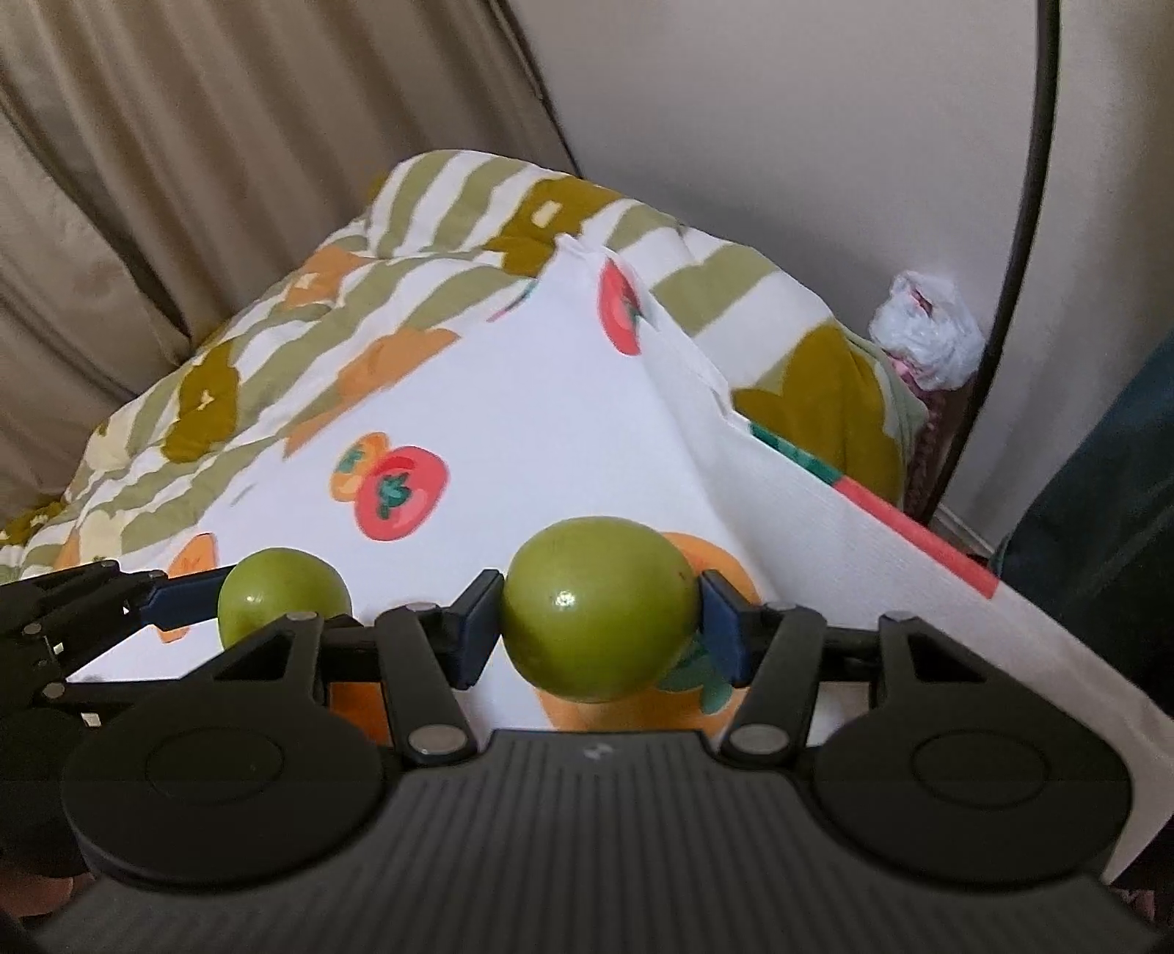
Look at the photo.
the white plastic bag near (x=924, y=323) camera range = 55.8 centimetres
